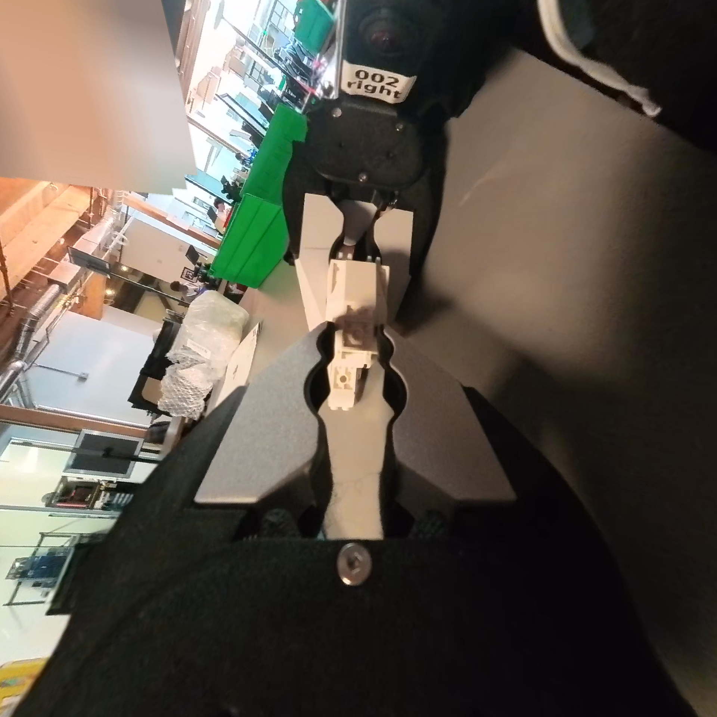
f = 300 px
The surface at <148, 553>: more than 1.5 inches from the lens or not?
Yep.
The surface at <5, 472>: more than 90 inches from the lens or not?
Yep.
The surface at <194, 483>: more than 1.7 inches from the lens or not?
Yep.
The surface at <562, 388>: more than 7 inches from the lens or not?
Nope.
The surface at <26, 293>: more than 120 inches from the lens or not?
Yep.
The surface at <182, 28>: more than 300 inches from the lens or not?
Nope.
